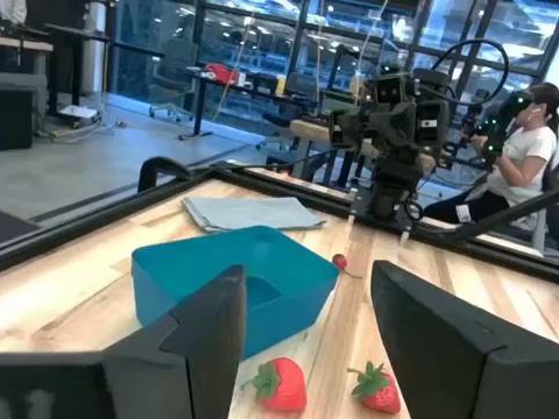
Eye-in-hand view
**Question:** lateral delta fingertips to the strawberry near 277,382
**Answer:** Close to 0.7 centimetres to the left.

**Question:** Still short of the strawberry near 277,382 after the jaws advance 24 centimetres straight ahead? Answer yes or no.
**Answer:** No

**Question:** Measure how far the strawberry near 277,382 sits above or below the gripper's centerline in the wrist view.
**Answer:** 16.4 centimetres down relative to the gripper axis.

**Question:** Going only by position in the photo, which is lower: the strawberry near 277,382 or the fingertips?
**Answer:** In the photo, the strawberry near 277,382 appears lower than the fingertips.

